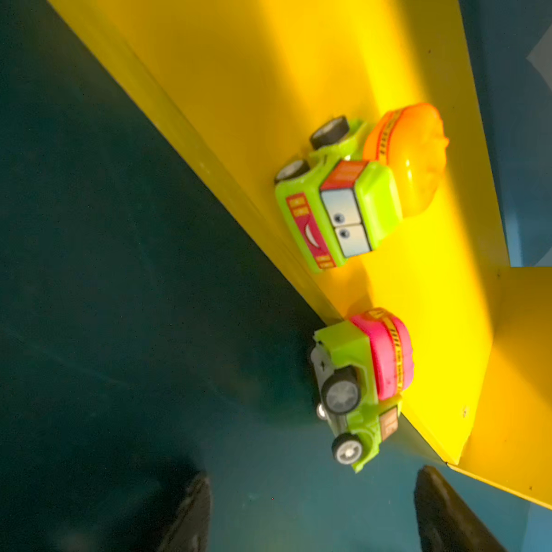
Prompt: what is distance of the orange-topped green car at pixel (365, 181) to the camera
A rough figure will do.
Response: That's 8 cm.

Prompt: In the real world, how wide is the orange-topped green car at pixel (365, 181)? A rough figure will do.
Response: Probably around 5 cm.

